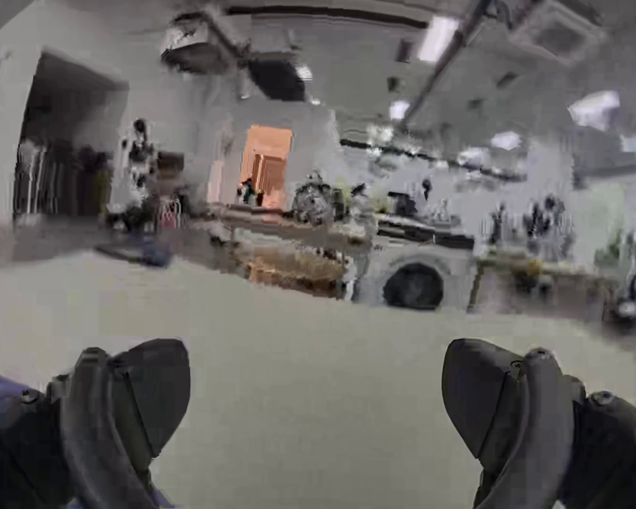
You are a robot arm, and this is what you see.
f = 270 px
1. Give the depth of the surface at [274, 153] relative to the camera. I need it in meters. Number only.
6.301
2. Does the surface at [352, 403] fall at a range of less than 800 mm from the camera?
Yes.
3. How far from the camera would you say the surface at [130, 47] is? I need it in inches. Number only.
117.5
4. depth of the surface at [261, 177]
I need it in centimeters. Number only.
649.2
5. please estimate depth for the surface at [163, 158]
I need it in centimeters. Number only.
445.2
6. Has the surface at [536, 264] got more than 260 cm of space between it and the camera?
No.
